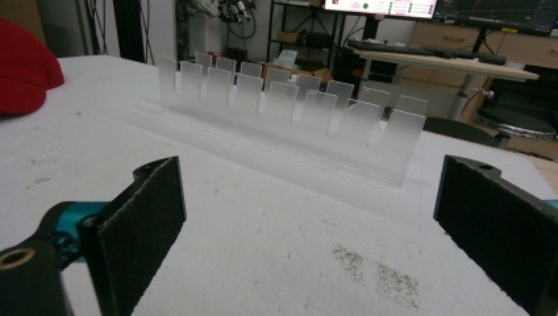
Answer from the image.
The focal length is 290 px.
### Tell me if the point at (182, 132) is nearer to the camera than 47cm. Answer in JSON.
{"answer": true}

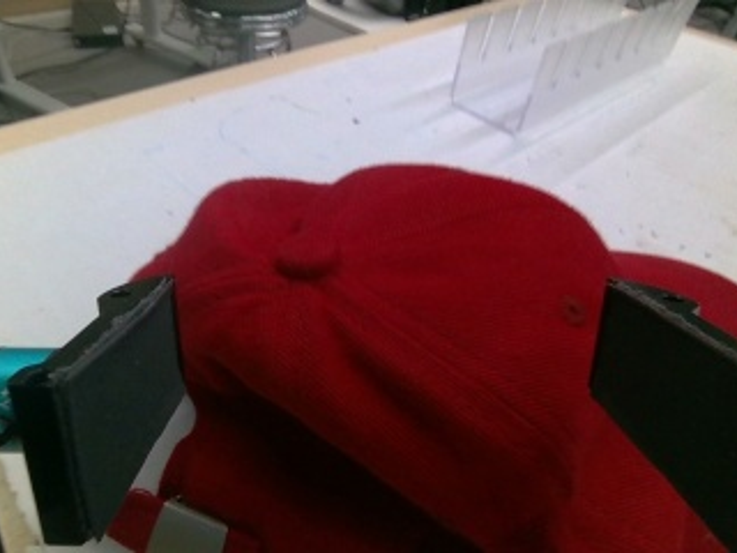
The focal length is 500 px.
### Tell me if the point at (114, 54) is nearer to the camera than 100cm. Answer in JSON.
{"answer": false}

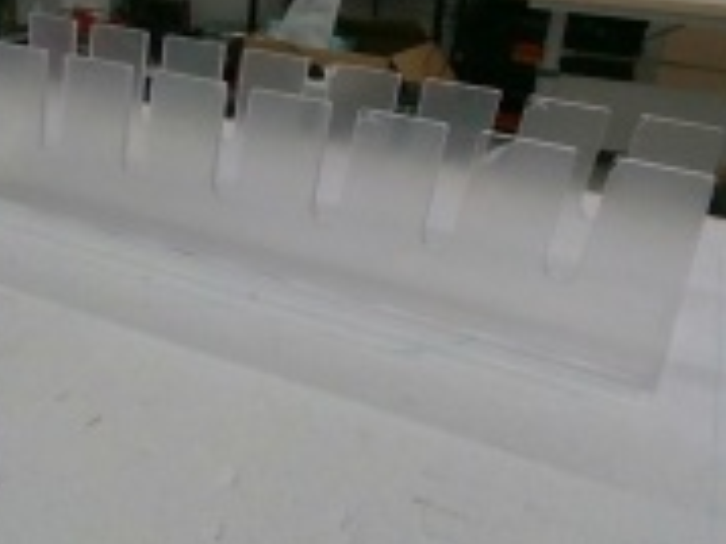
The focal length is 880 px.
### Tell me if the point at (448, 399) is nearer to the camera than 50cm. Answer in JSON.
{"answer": true}

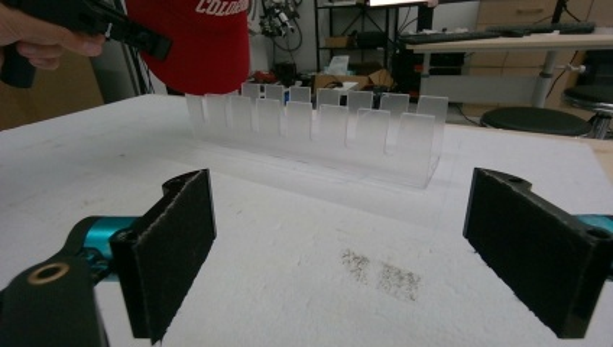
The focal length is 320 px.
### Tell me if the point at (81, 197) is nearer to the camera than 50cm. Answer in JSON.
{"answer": true}

